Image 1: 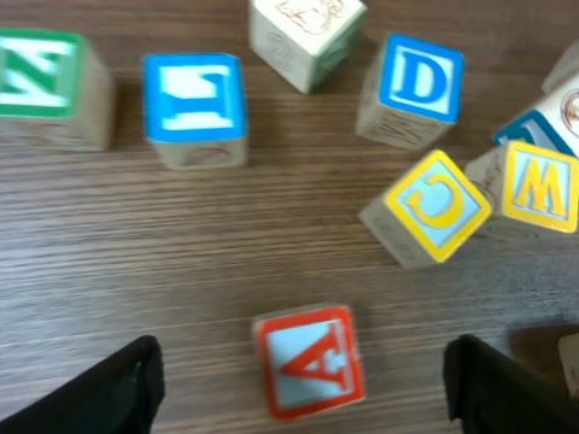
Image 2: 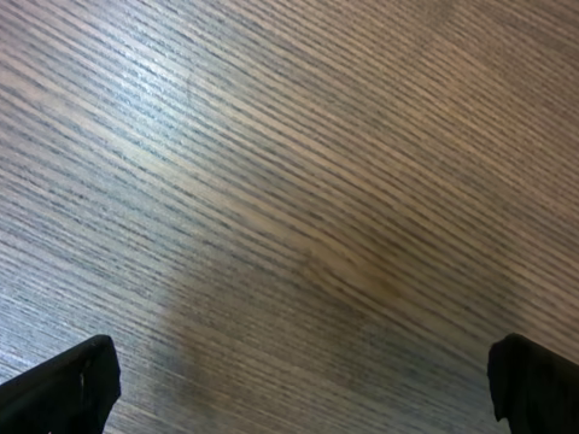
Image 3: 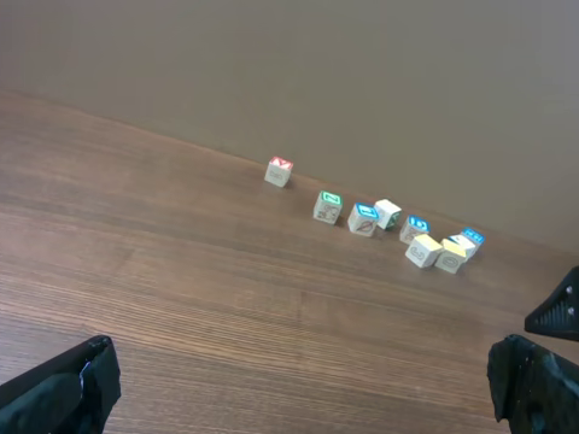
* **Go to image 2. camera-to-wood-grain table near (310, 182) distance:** 12 cm.
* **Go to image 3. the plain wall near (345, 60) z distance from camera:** 55 cm.
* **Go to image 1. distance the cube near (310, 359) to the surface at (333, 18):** 12 cm.
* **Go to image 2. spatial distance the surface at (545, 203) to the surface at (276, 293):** 9 cm.
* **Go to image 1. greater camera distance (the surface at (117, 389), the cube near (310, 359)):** The cube near (310, 359).
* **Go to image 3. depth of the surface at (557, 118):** 58 cm.
